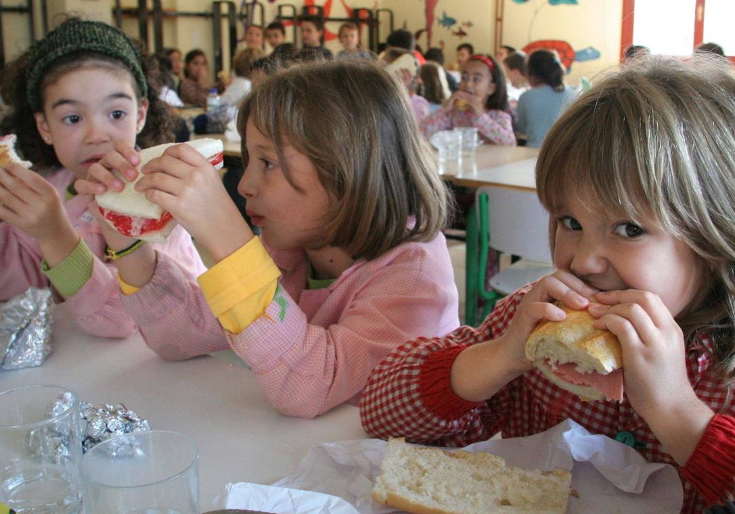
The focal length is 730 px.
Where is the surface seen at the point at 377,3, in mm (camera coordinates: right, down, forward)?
(161, -4171, 11958)

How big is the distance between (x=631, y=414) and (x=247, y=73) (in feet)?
16.9

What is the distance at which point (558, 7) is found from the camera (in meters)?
10.1

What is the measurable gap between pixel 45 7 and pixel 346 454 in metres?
9.31

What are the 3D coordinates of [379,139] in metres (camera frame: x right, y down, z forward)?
(0.02, -0.23, 1.45)

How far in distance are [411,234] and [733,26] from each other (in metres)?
8.95

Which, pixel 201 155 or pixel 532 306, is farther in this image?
pixel 201 155

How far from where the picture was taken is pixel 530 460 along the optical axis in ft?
3.26

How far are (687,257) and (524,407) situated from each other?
403 mm

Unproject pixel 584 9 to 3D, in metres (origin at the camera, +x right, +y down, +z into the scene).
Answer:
(2.95, -3.37, 9.89)

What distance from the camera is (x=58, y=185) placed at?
2168 millimetres

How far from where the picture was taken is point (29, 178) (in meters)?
1.51

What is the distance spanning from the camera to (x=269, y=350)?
3.84ft

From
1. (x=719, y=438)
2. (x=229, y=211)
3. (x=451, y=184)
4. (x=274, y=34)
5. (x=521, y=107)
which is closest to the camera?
(x=719, y=438)

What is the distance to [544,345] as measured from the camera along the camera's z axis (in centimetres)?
94

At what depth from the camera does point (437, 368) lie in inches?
44.5

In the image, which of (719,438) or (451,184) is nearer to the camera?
(719,438)

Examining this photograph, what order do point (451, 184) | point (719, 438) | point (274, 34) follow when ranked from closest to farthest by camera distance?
1. point (719, 438)
2. point (451, 184)
3. point (274, 34)

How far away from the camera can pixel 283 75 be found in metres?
1.47

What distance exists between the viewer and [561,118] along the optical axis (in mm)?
1092

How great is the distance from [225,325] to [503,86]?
4646mm

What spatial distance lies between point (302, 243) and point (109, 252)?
1.24 feet

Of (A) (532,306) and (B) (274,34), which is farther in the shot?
(B) (274,34)
